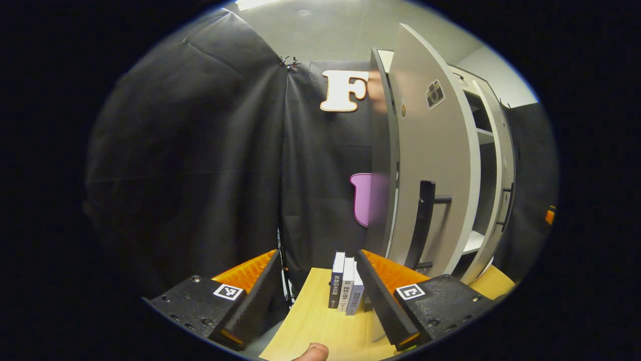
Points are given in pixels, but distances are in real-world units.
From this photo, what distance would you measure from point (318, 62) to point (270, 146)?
0.638 metres

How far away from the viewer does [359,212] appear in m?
0.719

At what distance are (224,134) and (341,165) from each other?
1.665 ft

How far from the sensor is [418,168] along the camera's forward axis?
243mm

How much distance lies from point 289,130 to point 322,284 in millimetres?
869

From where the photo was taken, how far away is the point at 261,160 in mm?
550

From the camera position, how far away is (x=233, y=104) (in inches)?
14.70

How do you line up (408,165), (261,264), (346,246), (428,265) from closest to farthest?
(261,264), (428,265), (408,165), (346,246)

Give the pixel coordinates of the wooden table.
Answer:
(320, 326)

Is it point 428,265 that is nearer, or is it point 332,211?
point 428,265

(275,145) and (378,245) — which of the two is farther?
(275,145)

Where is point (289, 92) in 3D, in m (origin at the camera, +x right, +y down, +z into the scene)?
(-0.157, -0.528, 0.690)

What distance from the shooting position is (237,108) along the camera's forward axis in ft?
1.290

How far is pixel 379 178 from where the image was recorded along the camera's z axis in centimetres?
46.9

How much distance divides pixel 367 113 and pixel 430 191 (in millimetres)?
649

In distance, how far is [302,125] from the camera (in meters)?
0.712

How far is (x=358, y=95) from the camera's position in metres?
0.638

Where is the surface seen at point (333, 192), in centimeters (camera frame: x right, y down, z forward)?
(6.5, 5.1, 73.7)
